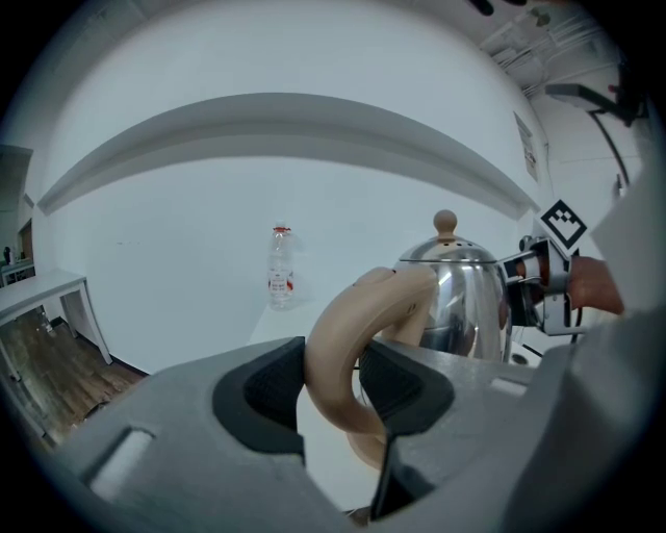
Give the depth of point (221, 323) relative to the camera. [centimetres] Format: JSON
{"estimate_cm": 58.1}
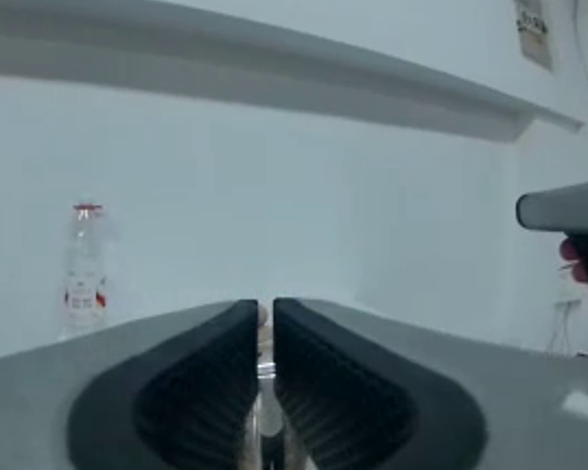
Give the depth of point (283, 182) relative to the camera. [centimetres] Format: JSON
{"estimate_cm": 84.9}
